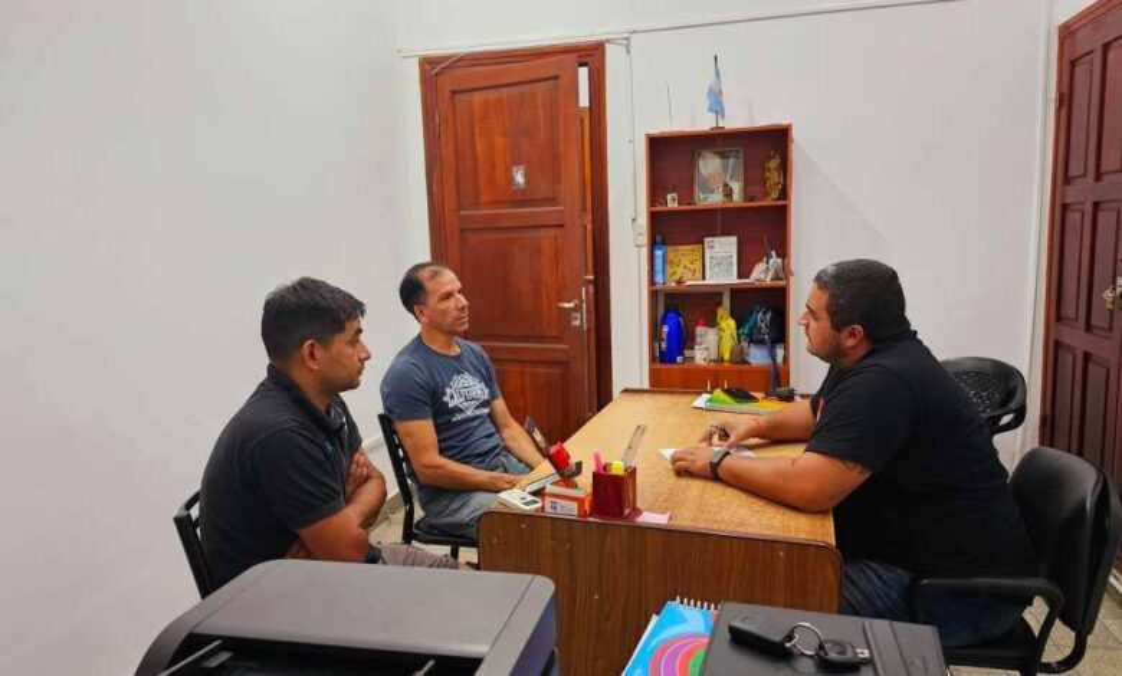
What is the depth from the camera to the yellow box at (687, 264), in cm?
368.4
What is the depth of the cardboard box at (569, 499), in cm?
159.3
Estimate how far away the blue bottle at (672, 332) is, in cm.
364.6
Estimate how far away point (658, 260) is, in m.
3.615
